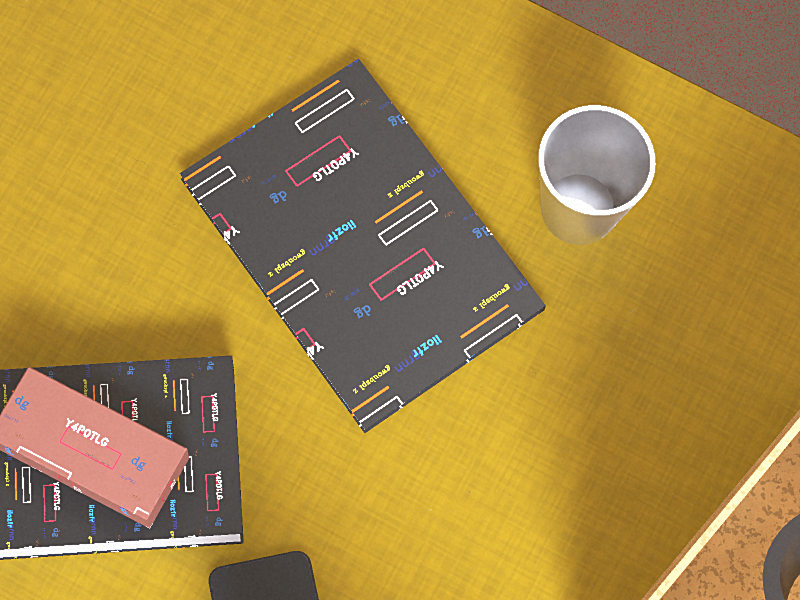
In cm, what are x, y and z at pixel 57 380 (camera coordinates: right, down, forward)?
(-22.5, 5.3, 142.7)

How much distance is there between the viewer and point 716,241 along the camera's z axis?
1513 mm

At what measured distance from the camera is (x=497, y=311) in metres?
1.48

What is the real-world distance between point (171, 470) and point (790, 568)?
15.47 inches

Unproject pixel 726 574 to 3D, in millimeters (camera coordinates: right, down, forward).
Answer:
(216, 182, 1442)

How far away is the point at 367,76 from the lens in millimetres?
1525

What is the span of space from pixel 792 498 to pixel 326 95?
1.387 ft

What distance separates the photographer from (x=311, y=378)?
1.47 m

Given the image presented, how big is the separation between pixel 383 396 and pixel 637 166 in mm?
229

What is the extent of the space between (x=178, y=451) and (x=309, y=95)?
284mm

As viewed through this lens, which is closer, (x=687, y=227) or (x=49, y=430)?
(x=49, y=430)

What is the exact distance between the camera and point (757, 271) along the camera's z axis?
4.948 ft

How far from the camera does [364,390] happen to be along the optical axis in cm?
145.9

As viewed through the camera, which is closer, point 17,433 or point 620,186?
point 17,433

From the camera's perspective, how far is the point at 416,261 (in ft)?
4.88

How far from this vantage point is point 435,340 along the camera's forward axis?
147.1 centimetres
